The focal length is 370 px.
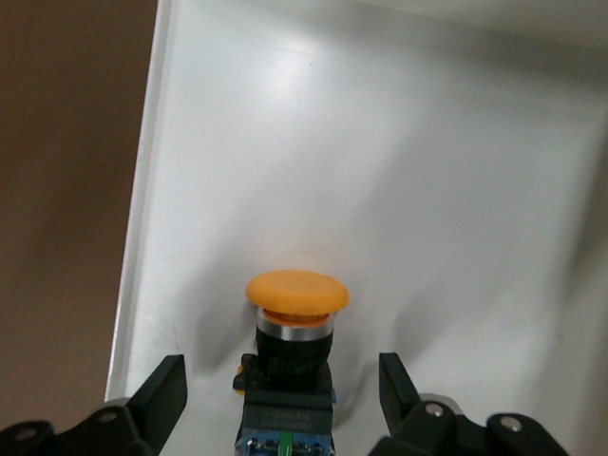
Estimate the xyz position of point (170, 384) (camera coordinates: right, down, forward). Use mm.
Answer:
(-51, 58, 136)

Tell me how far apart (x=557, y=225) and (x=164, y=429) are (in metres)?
0.174

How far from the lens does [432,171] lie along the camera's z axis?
151mm

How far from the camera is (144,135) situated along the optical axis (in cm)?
14.3

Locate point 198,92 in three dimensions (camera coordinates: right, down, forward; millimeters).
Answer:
(-43, -55, 146)

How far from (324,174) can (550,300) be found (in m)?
0.112

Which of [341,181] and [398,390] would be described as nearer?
[398,390]

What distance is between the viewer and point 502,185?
5.98 inches

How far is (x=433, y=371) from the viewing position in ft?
0.531

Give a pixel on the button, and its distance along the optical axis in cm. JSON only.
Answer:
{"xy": [294, 328], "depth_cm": 12.9}

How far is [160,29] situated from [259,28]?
38mm

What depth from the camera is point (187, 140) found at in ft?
0.487

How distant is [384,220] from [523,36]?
9.2 centimetres

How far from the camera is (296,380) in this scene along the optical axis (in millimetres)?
133

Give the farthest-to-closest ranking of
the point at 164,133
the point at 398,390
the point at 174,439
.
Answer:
the point at 174,439, the point at 164,133, the point at 398,390

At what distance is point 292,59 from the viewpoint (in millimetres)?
145

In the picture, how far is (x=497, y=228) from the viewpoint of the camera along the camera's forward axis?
0.154m

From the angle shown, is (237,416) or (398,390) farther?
(237,416)
